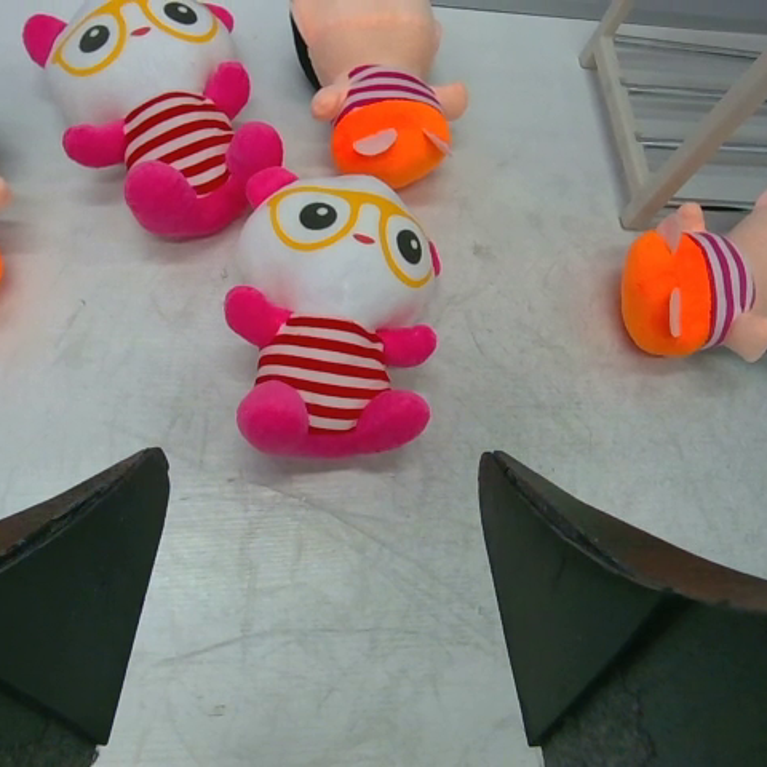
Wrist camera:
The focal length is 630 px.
<question>I need to line up with the shelved pink doll at [149, 80]. How far sideways? I need it in cm.</question>
<answer>12.8 centimetres to the left, approximately.</answer>
